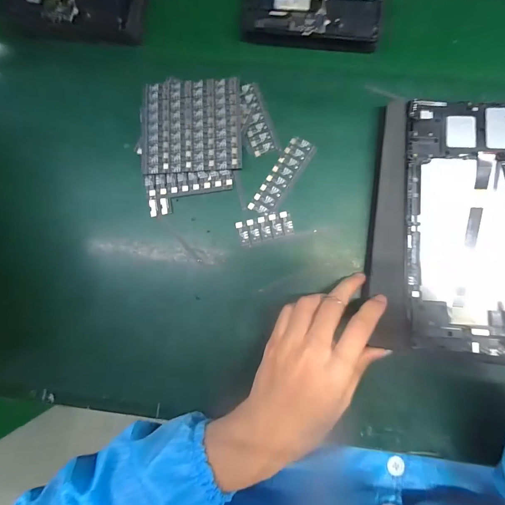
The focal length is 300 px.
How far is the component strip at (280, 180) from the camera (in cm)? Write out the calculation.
Edges: (306, 140), (257, 213)
Physical span: about 9.6 cm
Span in pixels = sqrt((306 - 257)^2 + (213 - 140)^2) = 88 px
Depth = focal length * physical span / span in pixels = 300 * 9.6 / 88 = 32.7 cm
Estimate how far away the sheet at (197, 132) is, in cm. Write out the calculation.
Edges: (141, 125), (241, 125)
Physical span: about 11.1 cm
Span in pixels = 241 - 141 = 100 px
Depth = focal length * physical span / span in pixels = 300 * 11.1 / 100 = 33.3 cm
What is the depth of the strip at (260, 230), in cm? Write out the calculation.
Edges: (238, 234), (292, 220)
Physical span: about 6.0 cm
Span in pixels = sqrt((292 - 238)^2 + (234 - 220)^2) = 56 px
Depth = focal length * physical span / span in pixels = 300 * 6.0 / 56 = 32.1 cm
